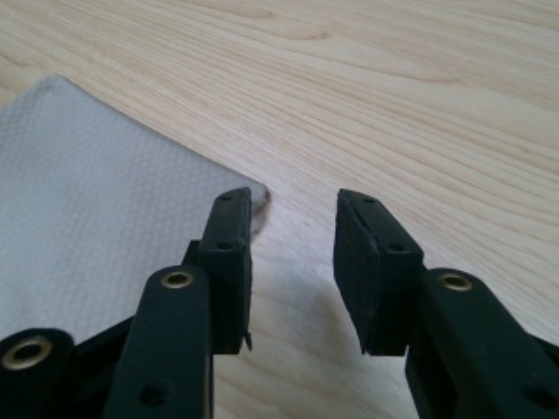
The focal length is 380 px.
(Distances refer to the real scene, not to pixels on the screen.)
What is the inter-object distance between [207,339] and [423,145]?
4.93 inches

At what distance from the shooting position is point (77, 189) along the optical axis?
14.6 centimetres

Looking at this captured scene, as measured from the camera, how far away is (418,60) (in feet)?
0.58

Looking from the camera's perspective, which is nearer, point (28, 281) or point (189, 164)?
point (28, 281)

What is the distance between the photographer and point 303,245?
13.2 centimetres

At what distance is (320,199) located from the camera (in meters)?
0.14

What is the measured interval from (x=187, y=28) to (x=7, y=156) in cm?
10.7

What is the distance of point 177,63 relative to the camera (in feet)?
0.60

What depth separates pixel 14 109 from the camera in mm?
171

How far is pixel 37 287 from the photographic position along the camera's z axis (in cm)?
12.5

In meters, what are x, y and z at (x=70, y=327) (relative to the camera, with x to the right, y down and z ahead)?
(-0.067, 0.038, 0.118)

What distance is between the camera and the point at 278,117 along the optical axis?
6.38 inches

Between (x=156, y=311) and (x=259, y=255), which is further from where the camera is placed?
(x=259, y=255)

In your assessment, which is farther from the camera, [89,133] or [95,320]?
[89,133]

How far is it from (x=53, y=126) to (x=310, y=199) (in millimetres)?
120

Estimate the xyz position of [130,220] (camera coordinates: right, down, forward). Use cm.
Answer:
(-5.5, 0.4, 13.8)

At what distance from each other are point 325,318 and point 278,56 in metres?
0.12
